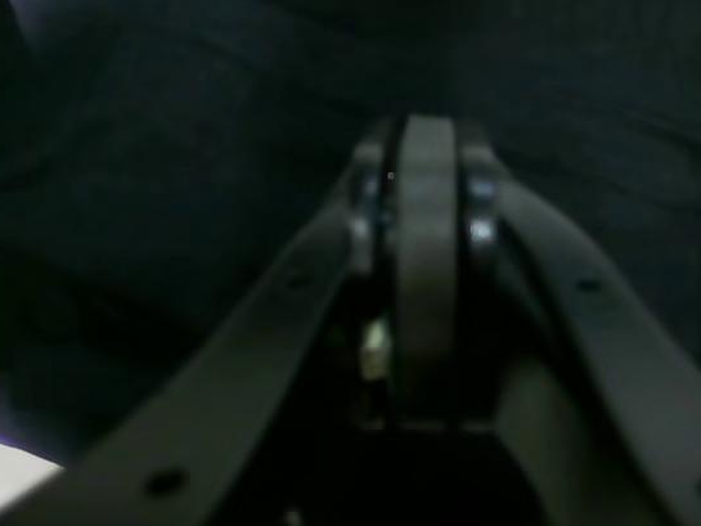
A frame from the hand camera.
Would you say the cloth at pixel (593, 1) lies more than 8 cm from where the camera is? Yes.
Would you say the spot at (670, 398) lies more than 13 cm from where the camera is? No.
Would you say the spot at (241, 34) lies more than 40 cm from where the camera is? No.
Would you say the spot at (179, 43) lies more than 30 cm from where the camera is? No.
